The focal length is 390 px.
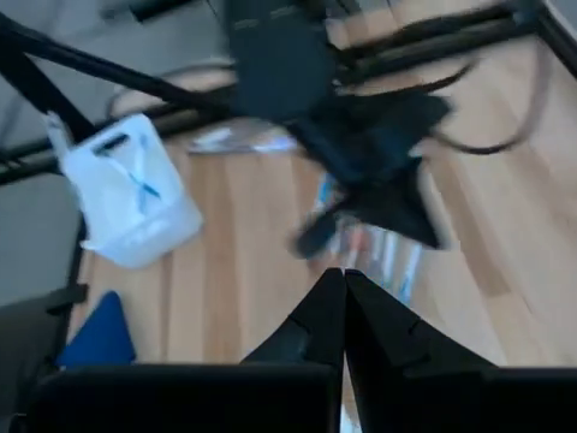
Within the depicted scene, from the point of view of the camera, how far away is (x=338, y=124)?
11.81 inches

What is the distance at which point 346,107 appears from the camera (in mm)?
306

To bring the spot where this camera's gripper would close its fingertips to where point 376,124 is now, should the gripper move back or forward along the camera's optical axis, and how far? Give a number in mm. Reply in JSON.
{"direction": "forward", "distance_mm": 165}

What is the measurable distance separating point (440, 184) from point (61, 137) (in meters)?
0.550

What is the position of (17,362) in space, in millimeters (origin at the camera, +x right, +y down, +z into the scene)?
(-347, 187, 513)

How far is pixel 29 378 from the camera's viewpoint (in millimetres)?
479

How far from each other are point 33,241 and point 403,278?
1.904 meters

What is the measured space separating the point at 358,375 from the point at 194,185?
0.535 metres

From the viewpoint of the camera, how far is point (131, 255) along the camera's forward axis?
1.661 feet

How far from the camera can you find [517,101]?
0.511 m

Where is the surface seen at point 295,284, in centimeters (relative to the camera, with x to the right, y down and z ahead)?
(0.8, 8.0, 46.0)

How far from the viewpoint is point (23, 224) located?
1901mm

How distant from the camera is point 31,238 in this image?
183.7 cm

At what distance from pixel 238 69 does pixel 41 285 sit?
5.876ft

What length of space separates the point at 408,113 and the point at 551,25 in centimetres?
45.1

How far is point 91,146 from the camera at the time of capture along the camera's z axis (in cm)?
57.8

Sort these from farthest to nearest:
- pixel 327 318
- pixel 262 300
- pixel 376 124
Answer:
1. pixel 262 300
2. pixel 376 124
3. pixel 327 318

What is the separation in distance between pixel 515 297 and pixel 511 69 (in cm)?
34.6

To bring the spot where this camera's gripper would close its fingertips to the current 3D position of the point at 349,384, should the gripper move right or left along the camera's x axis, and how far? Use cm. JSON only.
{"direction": "right", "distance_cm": 4.5}

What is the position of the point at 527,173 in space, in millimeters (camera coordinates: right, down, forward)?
(286, -51, 453)

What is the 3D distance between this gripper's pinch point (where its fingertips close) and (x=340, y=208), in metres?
0.206

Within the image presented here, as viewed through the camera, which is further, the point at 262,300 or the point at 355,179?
the point at 262,300

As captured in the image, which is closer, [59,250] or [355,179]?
[355,179]

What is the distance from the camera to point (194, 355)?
44.9 centimetres

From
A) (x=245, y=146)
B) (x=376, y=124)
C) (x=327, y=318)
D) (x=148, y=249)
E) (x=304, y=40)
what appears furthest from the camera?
(x=245, y=146)

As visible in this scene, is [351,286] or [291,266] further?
[291,266]

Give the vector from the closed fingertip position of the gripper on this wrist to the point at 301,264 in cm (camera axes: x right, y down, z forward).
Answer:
(0.0, 3.9, 36.4)
